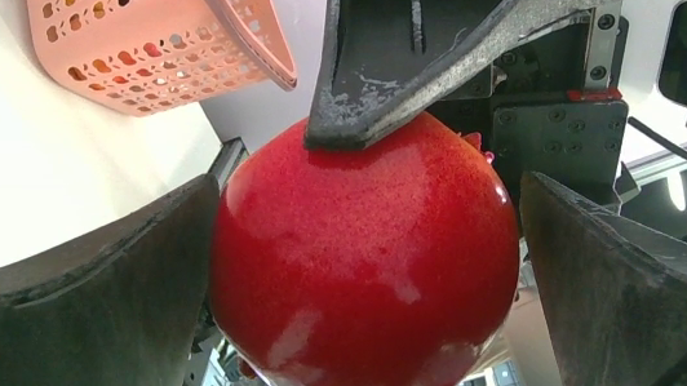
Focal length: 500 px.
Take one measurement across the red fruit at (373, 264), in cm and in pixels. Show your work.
True size ≈ 7.1 cm
Edges: (210, 275), (518, 255)
Size in the image = sqrt((518 - 210)^2 + (275 - 255)^2) = 309 px
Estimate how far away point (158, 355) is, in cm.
10.6
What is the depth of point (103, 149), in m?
0.456
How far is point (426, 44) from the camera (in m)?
0.128
